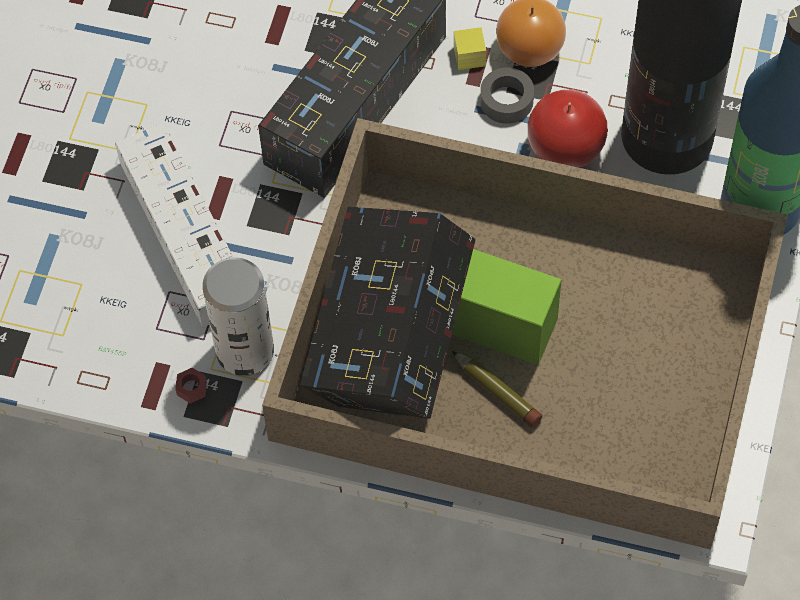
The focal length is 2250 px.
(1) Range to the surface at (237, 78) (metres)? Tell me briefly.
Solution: Around 2.18 m.
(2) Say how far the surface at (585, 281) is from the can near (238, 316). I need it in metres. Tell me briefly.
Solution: I'd say 0.34 m.
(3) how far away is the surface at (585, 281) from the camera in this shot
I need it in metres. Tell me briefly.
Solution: The depth is 2.07 m.
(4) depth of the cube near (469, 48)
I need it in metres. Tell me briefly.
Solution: The depth is 2.16 m.
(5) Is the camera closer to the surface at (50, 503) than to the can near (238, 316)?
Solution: No.
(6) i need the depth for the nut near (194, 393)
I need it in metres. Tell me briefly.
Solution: 2.01 m.
